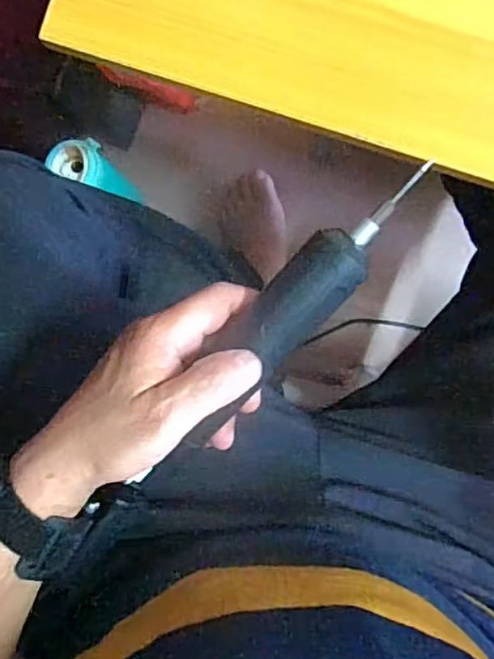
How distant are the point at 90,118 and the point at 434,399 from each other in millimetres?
548

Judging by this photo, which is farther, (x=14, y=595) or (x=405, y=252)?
(x=405, y=252)

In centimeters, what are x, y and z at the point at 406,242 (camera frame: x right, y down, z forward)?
(21.4, -11.6, 83.0)

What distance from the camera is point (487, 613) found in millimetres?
422

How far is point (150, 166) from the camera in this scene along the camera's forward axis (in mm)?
843

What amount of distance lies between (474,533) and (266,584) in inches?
7.33

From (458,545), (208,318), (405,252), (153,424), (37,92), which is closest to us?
(153,424)

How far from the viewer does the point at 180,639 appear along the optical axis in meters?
0.33

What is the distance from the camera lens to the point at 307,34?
1.202ft

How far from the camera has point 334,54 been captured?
1.193 feet

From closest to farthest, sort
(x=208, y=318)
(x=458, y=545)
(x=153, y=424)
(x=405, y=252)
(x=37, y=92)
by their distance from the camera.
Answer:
(x=153, y=424), (x=208, y=318), (x=458, y=545), (x=37, y=92), (x=405, y=252)

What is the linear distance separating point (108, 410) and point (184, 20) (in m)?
0.24

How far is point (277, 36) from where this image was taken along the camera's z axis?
37.0 centimetres

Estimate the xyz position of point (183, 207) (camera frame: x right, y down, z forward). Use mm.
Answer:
(-92, -176, 885)

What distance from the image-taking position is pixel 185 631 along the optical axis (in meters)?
0.33

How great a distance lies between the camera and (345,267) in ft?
1.03

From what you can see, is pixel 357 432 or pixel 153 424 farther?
pixel 357 432

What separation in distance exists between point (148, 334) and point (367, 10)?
0.23 m

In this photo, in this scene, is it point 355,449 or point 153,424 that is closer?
point 153,424

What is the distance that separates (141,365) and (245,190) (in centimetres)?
55.0

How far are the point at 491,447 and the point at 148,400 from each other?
298 millimetres

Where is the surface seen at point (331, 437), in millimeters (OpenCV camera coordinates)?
(62, 80, 459)

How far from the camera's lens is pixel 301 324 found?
0.32 meters
